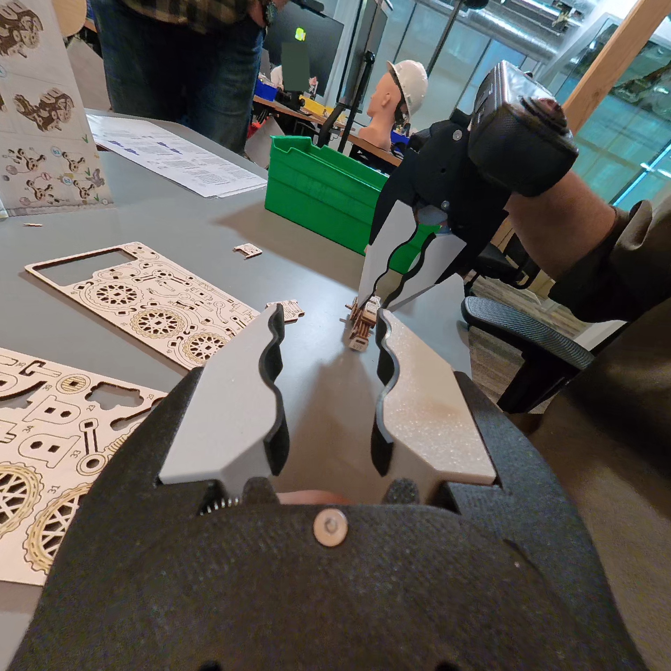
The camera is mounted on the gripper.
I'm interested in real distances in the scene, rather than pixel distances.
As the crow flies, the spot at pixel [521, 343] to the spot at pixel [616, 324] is 251.8 centimeters.
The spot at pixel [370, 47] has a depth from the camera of 104.1 centimeters.
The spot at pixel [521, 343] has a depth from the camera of 38.6 centimeters.
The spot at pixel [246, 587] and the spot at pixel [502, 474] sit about 5.5 centimeters from each other.
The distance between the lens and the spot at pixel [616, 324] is 209.9 centimeters.
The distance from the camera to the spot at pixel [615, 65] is 186.2 centimeters.
